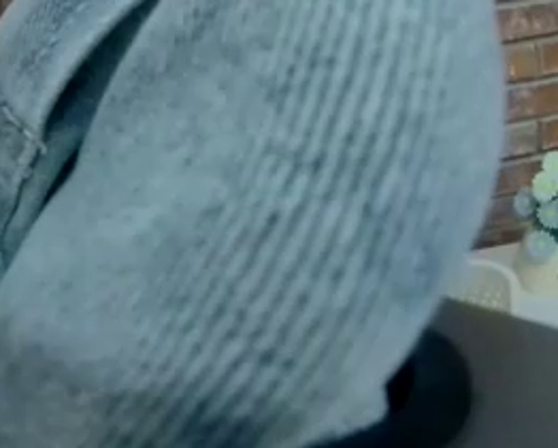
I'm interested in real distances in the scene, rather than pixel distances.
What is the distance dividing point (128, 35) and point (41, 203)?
5.6cm

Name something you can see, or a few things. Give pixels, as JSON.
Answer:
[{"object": "jacket", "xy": [231, 208]}]

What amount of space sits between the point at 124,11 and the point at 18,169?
0.057m

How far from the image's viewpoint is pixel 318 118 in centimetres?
6.8

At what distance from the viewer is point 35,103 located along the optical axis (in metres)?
0.067

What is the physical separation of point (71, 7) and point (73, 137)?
0.126 feet

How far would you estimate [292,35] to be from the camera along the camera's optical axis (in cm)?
6.5

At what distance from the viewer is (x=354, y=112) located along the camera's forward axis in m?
0.067

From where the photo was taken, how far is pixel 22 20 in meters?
0.058

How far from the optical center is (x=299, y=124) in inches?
2.69

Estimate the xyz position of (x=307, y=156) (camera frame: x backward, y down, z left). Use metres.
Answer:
(-0.069, -0.014, -0.006)

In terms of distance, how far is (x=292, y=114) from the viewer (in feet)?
0.223

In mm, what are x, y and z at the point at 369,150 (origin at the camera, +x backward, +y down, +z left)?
(-69, -14, -19)

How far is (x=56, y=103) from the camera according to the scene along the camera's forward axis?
0.069 m

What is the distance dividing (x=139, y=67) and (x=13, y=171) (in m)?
0.050
